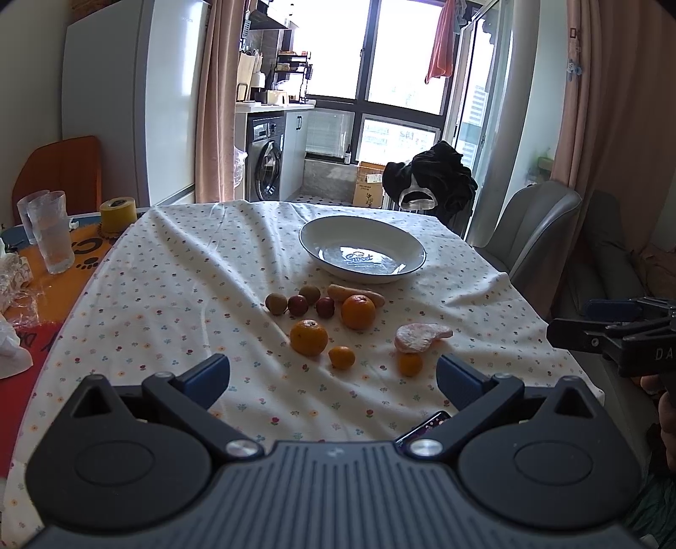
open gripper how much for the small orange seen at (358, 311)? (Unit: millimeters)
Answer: 42mm
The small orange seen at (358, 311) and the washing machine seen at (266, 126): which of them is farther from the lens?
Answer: The washing machine
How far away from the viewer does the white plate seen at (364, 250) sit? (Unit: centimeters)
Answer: 55.3cm
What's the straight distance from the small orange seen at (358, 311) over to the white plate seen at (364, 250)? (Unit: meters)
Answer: 0.204m
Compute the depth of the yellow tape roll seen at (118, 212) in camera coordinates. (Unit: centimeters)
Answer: 50.8cm
